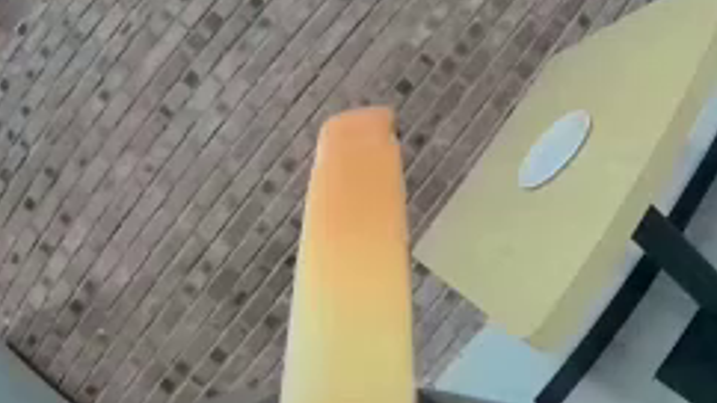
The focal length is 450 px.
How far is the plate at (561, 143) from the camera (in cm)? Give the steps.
Real size ~ 16.3 cm
Edge pixels: (519, 184), (588, 115)
Apparent size = sqrt((588 - 519)**2 + (184 - 115)**2) = 98 px
Distance = focal length * real size / apparent size = 450 * 16.3 / 98 = 74.8 cm
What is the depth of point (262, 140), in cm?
127.1
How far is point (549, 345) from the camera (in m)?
0.46
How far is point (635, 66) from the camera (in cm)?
63.6
